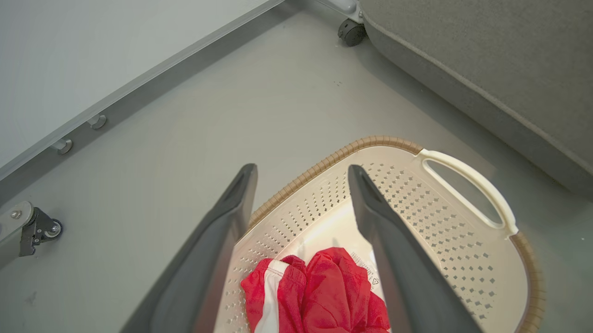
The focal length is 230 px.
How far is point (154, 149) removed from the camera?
47.2 cm

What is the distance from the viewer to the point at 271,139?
454mm

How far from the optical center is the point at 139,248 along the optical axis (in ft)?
1.273

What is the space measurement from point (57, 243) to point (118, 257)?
14.1 centimetres

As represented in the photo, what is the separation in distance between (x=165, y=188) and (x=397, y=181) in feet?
1.328

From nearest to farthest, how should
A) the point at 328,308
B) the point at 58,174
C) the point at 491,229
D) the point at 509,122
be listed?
the point at 491,229 < the point at 328,308 < the point at 509,122 < the point at 58,174

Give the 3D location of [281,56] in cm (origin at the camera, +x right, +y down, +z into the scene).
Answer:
(-3.7, -25.2, 55.1)

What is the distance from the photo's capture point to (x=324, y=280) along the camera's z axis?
0.293m

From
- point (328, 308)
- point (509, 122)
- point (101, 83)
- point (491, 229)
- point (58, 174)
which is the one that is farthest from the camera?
point (58, 174)

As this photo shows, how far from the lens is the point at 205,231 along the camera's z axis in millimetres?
69

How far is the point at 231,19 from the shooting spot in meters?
0.487

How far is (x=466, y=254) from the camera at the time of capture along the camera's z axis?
27.2 centimetres

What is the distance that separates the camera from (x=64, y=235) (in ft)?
1.339

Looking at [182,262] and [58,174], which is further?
[58,174]

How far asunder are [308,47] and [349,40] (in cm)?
9.7

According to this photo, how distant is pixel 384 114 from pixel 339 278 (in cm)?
31.5

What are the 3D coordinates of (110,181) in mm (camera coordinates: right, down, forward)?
(-375, 45, 448)

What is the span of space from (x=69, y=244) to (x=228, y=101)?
40.8 centimetres

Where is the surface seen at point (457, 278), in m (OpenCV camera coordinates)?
(0.207, 0.154, 0.286)

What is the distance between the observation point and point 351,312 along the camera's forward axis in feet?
0.901

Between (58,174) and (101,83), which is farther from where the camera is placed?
(58,174)

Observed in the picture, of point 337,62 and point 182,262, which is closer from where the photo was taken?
point 182,262

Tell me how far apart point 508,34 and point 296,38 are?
436 mm
